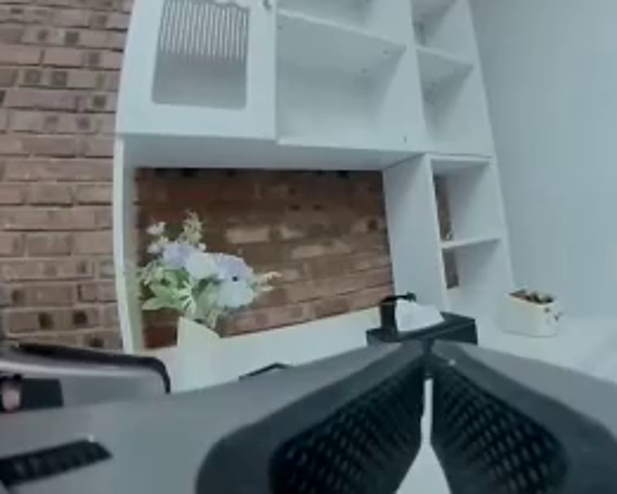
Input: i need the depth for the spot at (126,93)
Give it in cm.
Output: 61.0 cm.
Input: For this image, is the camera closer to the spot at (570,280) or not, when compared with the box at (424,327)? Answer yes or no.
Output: No.
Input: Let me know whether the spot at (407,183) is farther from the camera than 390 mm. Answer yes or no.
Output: Yes.
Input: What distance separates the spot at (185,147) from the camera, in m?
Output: 0.732 m.
